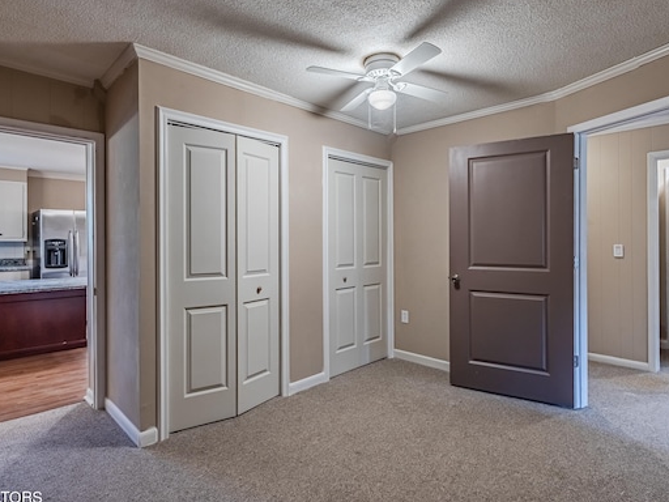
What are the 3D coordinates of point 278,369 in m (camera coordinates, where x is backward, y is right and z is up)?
(-3.24, -0.43, -0.93)

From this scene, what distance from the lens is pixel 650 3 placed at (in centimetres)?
193

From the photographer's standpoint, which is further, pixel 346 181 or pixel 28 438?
pixel 346 181

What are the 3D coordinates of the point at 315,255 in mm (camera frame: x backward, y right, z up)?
(-3501, -159, -37)

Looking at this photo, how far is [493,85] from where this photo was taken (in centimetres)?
300

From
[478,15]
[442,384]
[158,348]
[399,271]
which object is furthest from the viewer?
[399,271]

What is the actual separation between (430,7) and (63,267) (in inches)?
238

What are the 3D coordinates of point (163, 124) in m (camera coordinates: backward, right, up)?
(-2.51, -1.04, 0.78)

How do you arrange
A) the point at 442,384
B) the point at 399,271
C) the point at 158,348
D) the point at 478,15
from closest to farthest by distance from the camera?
the point at 478,15, the point at 158,348, the point at 442,384, the point at 399,271

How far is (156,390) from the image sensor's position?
2.52 metres

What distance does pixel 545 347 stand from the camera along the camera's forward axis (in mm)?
3026

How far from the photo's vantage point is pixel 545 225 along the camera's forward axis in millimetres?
2979

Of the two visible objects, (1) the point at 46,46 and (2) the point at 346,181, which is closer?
(1) the point at 46,46

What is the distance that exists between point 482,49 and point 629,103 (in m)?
1.06

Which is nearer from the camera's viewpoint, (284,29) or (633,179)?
(284,29)

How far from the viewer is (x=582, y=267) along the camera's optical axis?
2.97 m

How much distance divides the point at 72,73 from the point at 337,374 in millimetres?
3087

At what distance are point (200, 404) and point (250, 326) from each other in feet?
1.98

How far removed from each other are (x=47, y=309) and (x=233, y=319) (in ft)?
10.2

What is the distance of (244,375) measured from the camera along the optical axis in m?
2.96

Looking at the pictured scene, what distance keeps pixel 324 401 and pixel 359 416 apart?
37 centimetres

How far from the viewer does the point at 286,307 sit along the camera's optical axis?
10.7 feet

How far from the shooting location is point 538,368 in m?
3.05
